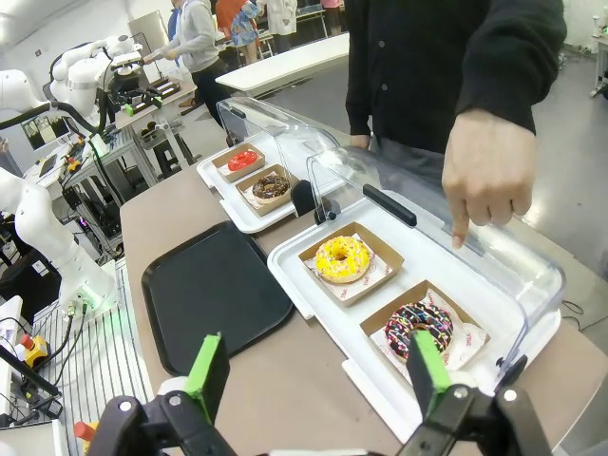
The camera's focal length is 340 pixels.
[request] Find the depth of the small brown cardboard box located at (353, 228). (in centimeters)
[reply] 63.7 centimeters
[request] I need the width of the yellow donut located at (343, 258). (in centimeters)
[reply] 9.2 centimeters
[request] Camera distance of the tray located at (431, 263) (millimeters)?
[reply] 556 millimeters
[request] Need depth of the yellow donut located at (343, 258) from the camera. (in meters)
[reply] 0.588 meters
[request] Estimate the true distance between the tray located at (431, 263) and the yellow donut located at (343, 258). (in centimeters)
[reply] 15.3 centimeters
